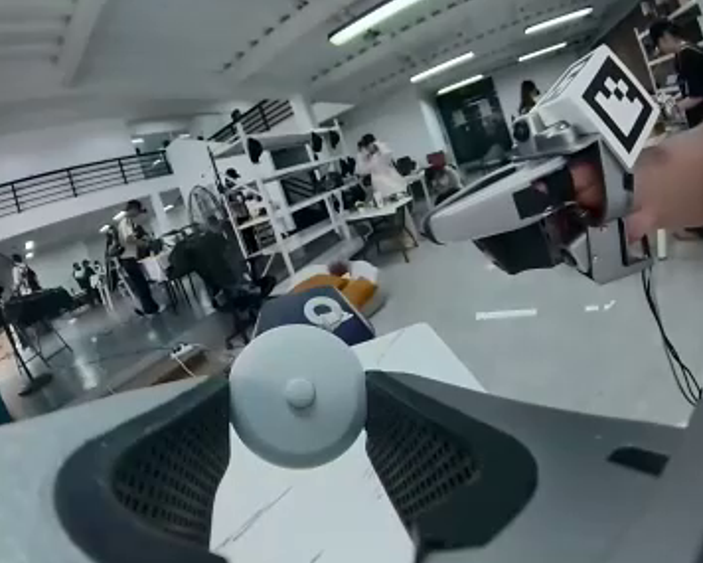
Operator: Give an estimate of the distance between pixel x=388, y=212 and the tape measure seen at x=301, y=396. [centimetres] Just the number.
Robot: 332.3
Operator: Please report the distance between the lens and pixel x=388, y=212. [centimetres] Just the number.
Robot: 329.3
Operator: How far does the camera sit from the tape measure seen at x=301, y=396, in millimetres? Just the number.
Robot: 97
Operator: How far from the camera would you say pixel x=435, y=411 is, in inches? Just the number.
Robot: 3.0
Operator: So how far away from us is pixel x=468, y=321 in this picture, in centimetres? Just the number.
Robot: 211.3
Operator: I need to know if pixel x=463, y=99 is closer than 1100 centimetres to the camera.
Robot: yes
